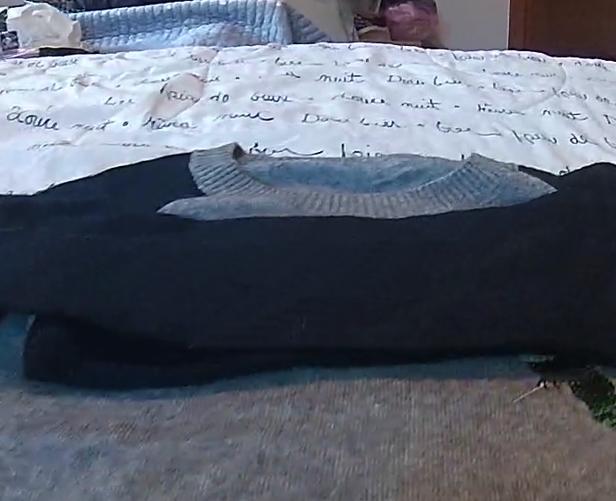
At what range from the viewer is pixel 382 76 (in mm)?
621

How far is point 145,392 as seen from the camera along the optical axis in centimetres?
23.9

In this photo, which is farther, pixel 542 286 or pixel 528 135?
pixel 528 135

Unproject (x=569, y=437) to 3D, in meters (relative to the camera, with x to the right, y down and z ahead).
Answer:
(0.098, 0.063, 0.221)

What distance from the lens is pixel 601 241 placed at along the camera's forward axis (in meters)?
0.321

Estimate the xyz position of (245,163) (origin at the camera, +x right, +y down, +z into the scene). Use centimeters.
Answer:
(-3.8, -5.4, 40.8)

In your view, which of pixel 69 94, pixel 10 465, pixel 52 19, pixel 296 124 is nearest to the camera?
pixel 10 465

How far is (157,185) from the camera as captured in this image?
1.275ft

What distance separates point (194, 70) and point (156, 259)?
0.405 m

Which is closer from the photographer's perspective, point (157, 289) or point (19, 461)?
point (19, 461)

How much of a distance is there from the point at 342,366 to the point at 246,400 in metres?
0.041

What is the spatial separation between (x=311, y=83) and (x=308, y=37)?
51.1 cm

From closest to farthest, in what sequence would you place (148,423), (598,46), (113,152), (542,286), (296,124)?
(148,423)
(542,286)
(113,152)
(296,124)
(598,46)

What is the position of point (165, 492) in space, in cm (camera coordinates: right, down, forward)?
(-4.4, 7.7, 19.7)

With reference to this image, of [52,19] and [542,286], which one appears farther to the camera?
[52,19]

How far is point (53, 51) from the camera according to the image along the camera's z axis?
0.906 m

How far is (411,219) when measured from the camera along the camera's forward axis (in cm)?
34.6

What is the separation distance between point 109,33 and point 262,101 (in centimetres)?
60.6

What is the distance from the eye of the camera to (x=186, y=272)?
0.932 ft

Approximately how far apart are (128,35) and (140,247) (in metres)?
0.842

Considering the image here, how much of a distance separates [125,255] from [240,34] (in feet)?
2.559

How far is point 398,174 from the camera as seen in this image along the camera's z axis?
390mm

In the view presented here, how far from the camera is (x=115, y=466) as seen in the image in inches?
8.08
